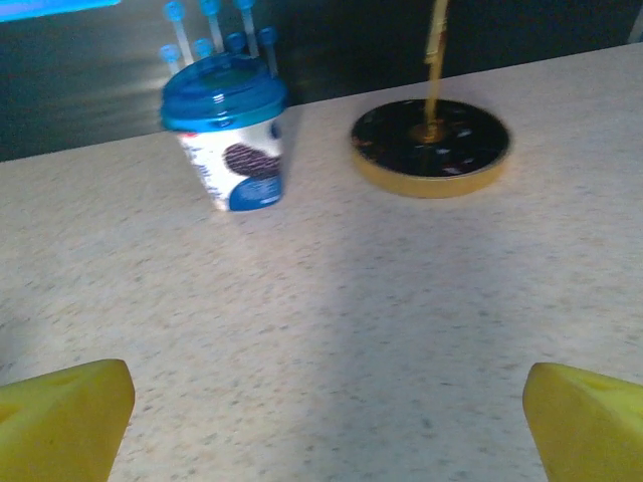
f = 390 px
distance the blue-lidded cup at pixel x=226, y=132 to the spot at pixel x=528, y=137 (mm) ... 307
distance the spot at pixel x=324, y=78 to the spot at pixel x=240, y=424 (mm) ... 411
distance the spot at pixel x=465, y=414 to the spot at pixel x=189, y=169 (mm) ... 344
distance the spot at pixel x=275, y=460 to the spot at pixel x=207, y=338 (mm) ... 93
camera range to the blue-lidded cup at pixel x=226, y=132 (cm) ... 28.7
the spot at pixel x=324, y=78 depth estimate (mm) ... 489
